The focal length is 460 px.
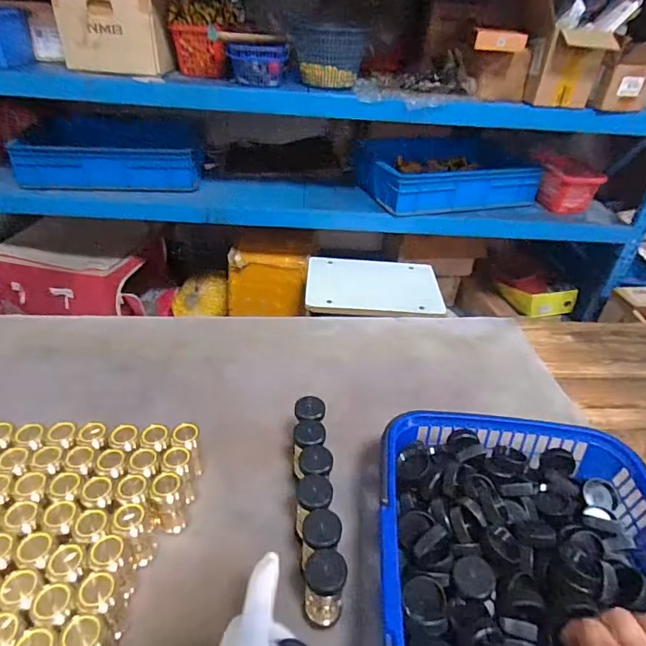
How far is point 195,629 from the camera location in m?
0.398

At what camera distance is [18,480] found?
447 mm

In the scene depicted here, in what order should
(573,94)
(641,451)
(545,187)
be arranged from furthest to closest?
(545,187) → (573,94) → (641,451)

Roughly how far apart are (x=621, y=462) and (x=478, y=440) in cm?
14.0

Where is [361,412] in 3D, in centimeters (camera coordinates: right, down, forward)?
(5.1, 11.9, 61.3)

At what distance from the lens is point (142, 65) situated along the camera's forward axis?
1.101m

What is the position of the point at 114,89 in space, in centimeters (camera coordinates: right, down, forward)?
(-52.4, -58.7, 115.6)

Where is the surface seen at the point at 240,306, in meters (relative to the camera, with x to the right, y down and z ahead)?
(-0.258, -0.052, 1.438)

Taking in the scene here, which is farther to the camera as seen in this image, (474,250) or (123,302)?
(474,250)

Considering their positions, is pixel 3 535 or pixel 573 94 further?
pixel 573 94

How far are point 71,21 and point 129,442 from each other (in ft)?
3.428

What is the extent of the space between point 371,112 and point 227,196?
2.162 feet

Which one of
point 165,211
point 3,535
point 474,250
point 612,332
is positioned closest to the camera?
point 3,535

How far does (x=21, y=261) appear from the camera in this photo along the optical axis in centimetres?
141.6

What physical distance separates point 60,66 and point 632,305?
1660mm

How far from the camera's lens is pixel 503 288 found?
1781mm

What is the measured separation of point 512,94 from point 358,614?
46.05 inches

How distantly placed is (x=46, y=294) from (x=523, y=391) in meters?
1.397

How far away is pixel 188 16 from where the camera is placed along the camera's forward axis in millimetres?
1103

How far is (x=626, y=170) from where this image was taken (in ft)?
4.436

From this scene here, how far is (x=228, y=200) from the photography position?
1589mm

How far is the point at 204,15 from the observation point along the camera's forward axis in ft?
3.636

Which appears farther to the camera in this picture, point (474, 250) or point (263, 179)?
point (474, 250)
